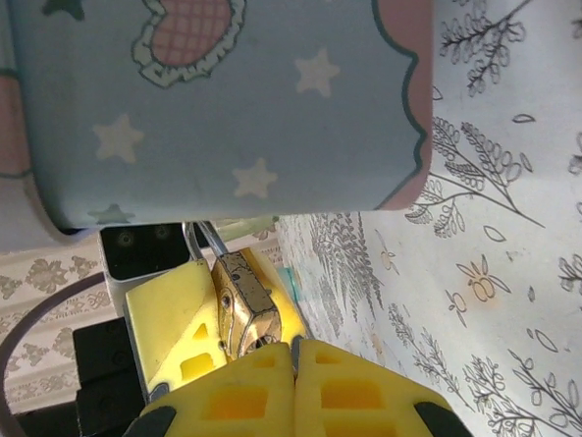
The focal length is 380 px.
In this photo, of the spot at pixel x=568, y=109 and the padlock seen at x=245, y=307, the one closer to the camera is the spot at pixel x=568, y=109.
Behind the spot at pixel x=1, y=191, at a greater camera distance, sits the spot at pixel x=113, y=397, by 0.10m.
The segment joining the spot at pixel x=264, y=22 and the padlock seen at x=245, y=307 has a length of 0.07m.
Comparing how far the spot at pixel x=362, y=270 and the spot at pixel x=264, y=22 are from the camera, the nearer is the spot at pixel x=264, y=22.
The spot at pixel x=475, y=109 has a depth from the camera of 0.08m.
The spot at pixel x=113, y=397 lies at a distance from the spot at pixel x=362, y=270 of about 0.13m.
The spot at pixel x=318, y=400 sits 0.06m from the camera.
The 3D distance between the spot at pixel x=318, y=400 and the spot at pixel x=1, y=191 comes to 0.06m.
